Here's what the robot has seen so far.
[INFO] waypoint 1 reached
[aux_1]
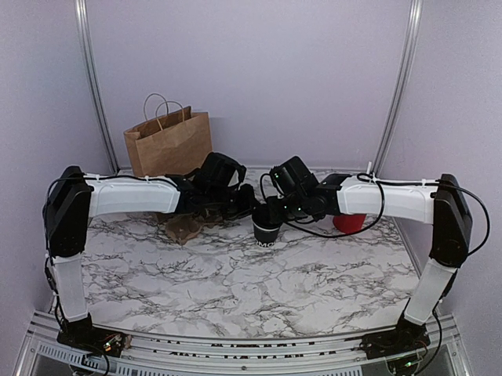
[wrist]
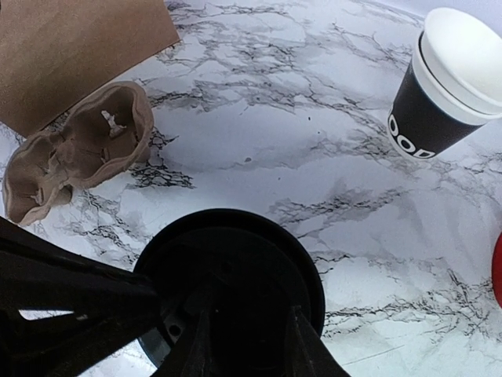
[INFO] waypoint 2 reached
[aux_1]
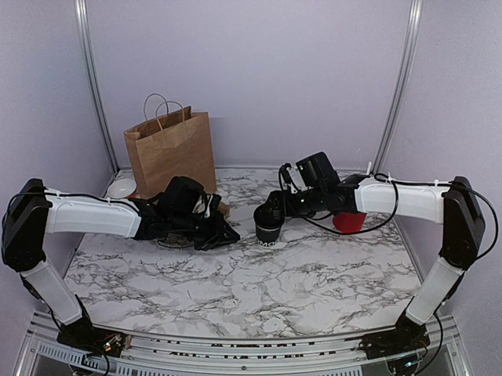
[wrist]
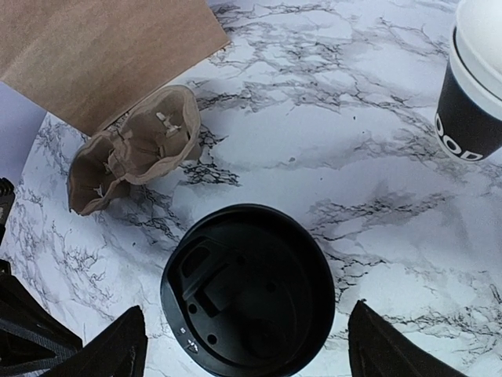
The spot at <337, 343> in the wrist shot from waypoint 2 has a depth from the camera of 18.9 centimetres.
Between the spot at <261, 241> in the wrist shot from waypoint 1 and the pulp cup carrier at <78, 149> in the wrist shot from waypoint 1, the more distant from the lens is the pulp cup carrier at <78, 149> in the wrist shot from waypoint 1.
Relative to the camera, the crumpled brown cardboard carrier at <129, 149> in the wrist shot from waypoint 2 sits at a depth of 27.9 centimetres.
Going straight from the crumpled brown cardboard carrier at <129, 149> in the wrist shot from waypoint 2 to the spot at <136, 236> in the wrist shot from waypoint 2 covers 10.0 centimetres.
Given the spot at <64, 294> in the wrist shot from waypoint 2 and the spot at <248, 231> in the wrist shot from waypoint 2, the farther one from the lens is the spot at <64, 294> in the wrist shot from waypoint 2.
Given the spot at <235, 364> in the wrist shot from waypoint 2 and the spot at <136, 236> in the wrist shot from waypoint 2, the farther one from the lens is the spot at <136, 236> in the wrist shot from waypoint 2.
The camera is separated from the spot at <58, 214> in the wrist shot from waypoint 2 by 37.5 centimetres.
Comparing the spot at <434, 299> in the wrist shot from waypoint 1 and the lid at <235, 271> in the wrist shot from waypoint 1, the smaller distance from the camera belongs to the lid at <235, 271> in the wrist shot from waypoint 1.
